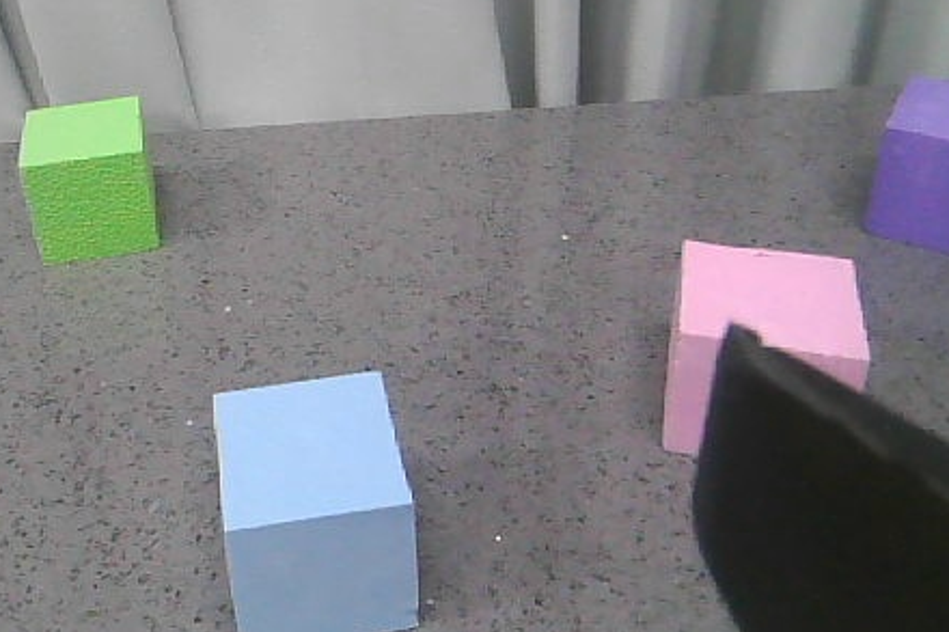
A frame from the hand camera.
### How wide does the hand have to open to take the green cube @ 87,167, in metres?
Roughly 0.06 m.

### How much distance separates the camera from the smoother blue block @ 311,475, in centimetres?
Roughly 33 cm.

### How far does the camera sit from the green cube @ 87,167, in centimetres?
Roughly 52 cm.

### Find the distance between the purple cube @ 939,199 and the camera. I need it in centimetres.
Roughly 49 cm.

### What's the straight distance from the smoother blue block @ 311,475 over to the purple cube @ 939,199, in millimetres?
Roughly 341 mm.

